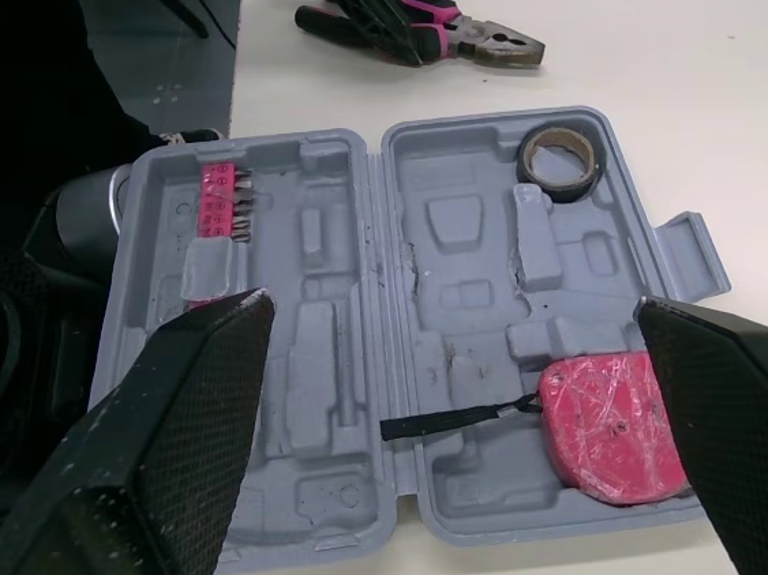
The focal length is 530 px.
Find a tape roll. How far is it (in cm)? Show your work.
Location: (551, 135)
Opposite edges: (524, 142), (593, 183)
Span in pixels = sqrt((593 - 524)^2 + (183 - 142)^2) = 80 px
True span: about 4.1 cm
Depth = focal length * true span / span in pixels = 530 * 4.1 / 80 = 27.2 cm
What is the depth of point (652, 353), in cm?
9.7
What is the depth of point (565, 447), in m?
0.200
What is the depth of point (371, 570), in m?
0.197
